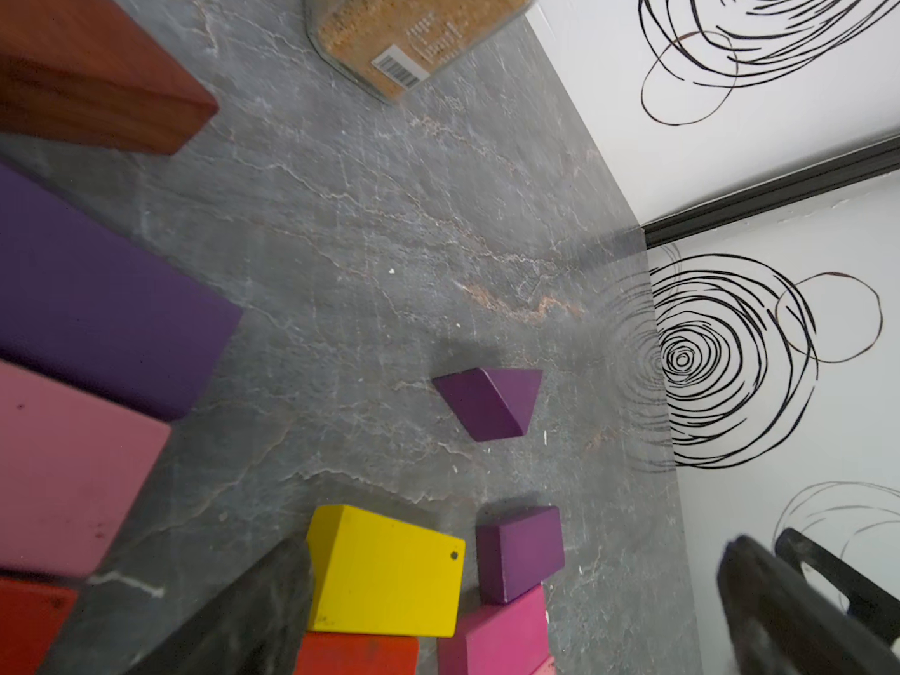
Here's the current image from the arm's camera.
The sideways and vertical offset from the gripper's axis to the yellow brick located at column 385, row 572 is 1.6 inches to the left and 1.7 inches down.
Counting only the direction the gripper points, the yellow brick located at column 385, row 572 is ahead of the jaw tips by 1.0 inches.
